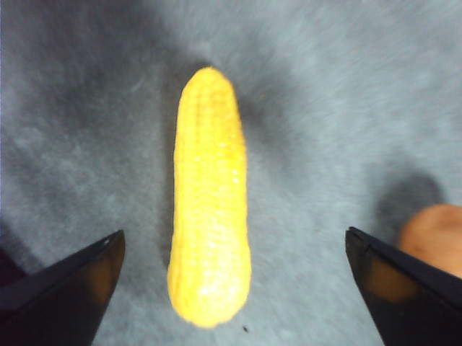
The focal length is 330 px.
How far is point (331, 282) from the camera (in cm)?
21.4
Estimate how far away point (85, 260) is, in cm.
10.2
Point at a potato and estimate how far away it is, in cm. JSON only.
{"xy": [436, 233], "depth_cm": 17.9}
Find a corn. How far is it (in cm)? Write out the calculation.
Pixel: (209, 198)
Edge pixels: (209, 67), (209, 327)
Apparent span = 327 - 67 = 260 px
Physical span: about 13.8 cm
Distance from the camera = focal length * physical span / apparent span = 330 * 13.8 / 260 = 17.5 cm
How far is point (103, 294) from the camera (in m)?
0.112
